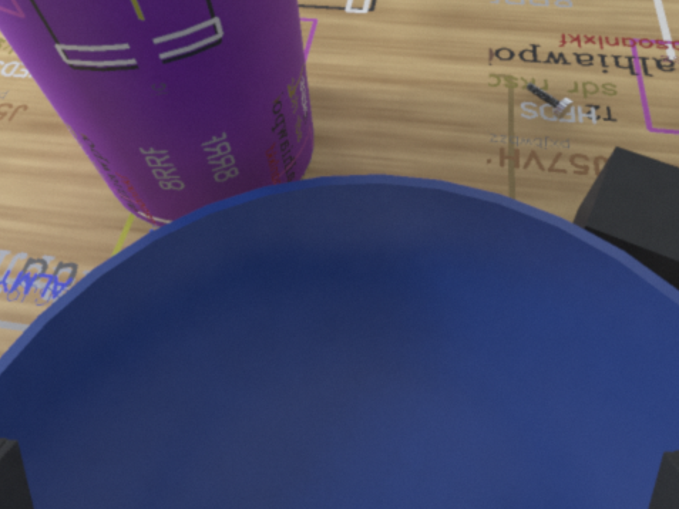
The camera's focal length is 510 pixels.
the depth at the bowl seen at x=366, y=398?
13.7 centimetres
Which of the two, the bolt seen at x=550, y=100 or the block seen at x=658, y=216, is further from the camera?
the bolt
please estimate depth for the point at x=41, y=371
11.6 centimetres
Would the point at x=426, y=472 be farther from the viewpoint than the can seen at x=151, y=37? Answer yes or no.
yes
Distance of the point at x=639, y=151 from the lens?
18.0 centimetres
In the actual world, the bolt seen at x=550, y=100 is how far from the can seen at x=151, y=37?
14.3 centimetres
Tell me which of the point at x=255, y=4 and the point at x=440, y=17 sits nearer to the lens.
the point at x=255, y=4
